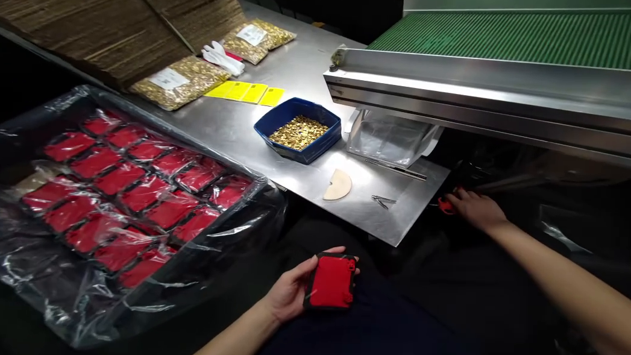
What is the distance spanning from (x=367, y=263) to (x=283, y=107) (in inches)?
20.54

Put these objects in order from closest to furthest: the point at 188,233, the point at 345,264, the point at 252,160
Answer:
the point at 345,264 → the point at 188,233 → the point at 252,160

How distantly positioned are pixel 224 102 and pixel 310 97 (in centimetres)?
24.5

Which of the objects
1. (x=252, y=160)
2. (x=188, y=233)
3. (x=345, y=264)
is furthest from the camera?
(x=252, y=160)

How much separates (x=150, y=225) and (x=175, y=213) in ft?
0.209

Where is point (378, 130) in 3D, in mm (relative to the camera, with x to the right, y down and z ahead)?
(167, -165, 482)

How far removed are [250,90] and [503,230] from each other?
30.89 inches

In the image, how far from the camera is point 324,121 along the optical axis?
49.9cm

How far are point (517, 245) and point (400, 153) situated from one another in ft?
1.066

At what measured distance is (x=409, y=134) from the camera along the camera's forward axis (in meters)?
0.467

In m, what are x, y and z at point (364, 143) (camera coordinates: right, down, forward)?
(0.128, -0.116, 0.474)

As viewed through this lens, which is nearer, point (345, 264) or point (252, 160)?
point (345, 264)

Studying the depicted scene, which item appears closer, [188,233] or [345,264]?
[345,264]

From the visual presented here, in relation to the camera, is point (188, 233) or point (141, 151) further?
point (141, 151)

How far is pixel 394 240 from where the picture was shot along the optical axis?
0.394m

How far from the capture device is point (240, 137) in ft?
1.790

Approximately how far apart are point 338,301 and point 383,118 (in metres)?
0.528

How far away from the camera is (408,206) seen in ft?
1.347

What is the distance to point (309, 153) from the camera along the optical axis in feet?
1.452

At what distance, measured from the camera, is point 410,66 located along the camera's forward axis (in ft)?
0.984

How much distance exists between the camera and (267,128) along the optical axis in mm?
492

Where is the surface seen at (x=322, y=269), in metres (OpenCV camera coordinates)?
(0.014, 0.206, 0.332)

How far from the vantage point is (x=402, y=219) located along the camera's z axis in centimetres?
40.2
